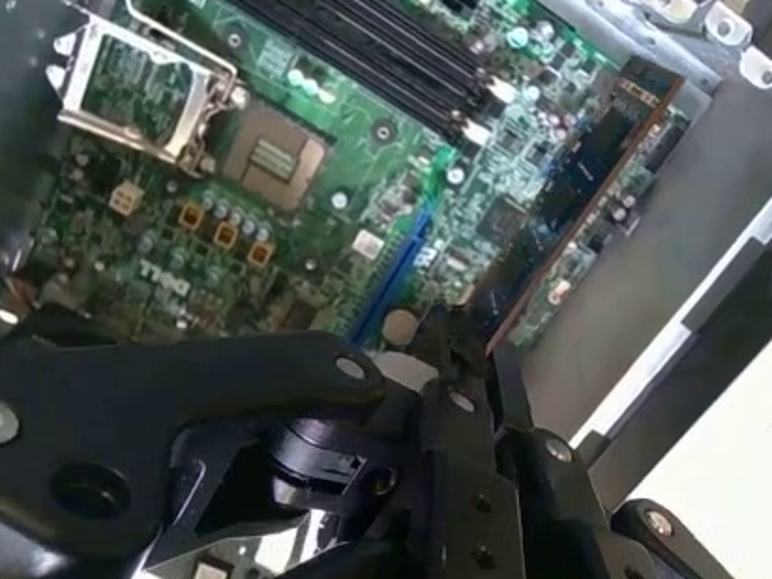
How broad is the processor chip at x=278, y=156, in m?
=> 0.039m
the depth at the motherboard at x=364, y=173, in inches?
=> 13.8in
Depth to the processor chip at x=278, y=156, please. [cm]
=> 34.7cm
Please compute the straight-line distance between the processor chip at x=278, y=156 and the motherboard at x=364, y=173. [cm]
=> 4.1cm
